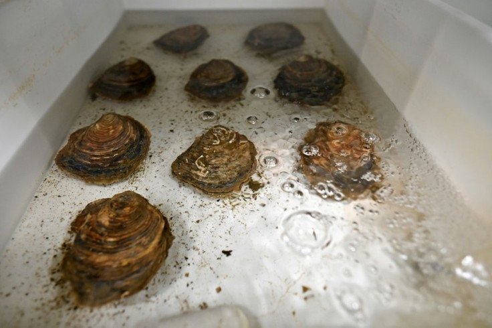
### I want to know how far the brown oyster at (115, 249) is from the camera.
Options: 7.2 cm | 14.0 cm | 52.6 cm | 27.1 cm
27.1 cm

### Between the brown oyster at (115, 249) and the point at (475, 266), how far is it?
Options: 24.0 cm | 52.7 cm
24.0 cm

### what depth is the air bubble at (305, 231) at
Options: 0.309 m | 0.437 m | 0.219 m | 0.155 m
0.309 m

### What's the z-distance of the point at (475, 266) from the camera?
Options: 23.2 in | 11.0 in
11.0 in

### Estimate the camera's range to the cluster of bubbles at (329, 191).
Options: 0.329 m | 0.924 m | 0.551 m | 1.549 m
0.329 m

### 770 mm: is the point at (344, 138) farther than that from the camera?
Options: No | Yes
No

